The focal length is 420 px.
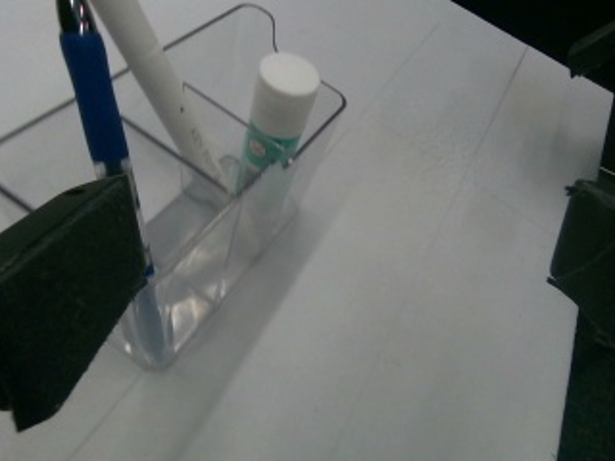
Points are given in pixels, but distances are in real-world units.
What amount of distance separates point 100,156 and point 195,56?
6.2 centimetres

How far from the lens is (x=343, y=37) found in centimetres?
36.8

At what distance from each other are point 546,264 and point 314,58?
0.783ft

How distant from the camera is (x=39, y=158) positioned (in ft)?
0.421

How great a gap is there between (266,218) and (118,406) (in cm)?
10.3

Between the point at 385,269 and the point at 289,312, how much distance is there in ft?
0.220

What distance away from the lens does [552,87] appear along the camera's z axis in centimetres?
41.8

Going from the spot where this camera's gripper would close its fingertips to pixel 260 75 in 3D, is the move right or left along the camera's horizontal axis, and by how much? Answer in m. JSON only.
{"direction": "left", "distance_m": 0.027}

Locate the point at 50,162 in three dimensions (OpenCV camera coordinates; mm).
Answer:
(-81, -21, 133)

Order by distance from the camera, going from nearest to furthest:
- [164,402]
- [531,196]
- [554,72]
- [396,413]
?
1. [164,402]
2. [396,413]
3. [531,196]
4. [554,72]

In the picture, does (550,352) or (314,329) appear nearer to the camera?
(314,329)

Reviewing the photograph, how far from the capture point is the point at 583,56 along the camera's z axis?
29.2 centimetres

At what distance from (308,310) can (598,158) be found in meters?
0.324

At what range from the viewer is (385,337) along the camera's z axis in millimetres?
229

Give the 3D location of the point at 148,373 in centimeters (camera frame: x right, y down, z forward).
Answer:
(-7.2, 6.5, 19.0)

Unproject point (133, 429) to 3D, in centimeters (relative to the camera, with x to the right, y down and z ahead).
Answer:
(-7.4, 8.4, 17.8)

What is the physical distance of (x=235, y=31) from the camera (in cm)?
18.6

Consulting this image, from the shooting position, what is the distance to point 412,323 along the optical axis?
23.8 cm

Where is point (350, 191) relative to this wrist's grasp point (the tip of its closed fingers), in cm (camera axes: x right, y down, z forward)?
(2.1, -2.2, 17.0)

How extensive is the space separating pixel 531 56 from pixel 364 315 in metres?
0.382

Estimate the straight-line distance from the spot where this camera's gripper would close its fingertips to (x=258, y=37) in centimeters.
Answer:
12.5

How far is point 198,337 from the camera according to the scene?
0.204 meters

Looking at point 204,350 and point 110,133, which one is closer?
point 110,133

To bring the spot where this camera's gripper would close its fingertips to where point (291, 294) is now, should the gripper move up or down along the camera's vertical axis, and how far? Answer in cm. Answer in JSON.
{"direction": "down", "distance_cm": 4.0}

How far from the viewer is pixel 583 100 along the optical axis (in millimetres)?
417

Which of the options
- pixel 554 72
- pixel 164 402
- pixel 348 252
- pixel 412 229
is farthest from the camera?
pixel 554 72

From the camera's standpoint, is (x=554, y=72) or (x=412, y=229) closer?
(x=412, y=229)
